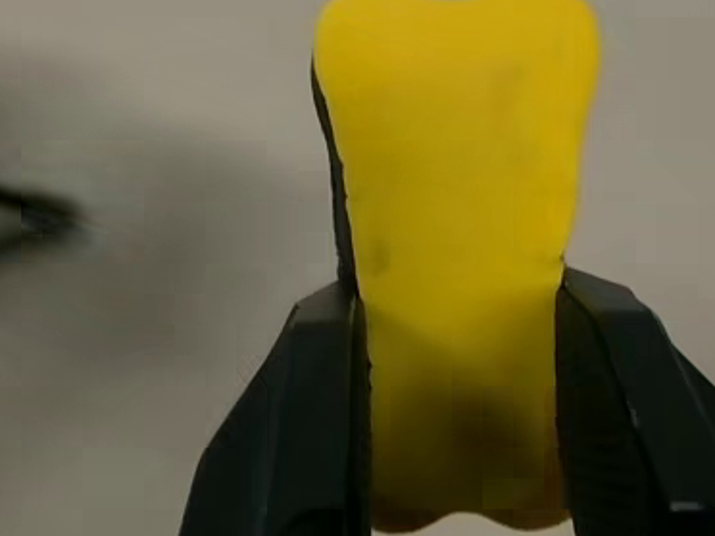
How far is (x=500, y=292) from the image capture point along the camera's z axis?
0.299ft

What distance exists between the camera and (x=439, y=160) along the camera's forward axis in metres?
0.091

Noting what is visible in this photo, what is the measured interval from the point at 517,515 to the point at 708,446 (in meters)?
0.034

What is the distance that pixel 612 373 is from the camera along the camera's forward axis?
7.3cm

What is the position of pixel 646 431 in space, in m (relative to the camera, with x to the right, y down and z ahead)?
(0.025, 0.014, 0.066)

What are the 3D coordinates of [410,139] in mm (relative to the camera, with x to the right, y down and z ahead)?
(6, -16, 91)

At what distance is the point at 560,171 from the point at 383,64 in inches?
1.00

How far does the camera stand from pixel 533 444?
0.092 m

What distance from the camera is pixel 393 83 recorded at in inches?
3.59

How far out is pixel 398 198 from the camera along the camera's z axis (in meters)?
0.091

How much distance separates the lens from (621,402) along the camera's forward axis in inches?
2.73

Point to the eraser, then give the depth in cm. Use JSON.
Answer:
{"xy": [458, 214], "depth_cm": 9.1}

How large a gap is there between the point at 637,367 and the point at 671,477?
0.012m

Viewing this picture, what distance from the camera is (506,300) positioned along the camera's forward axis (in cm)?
9.1
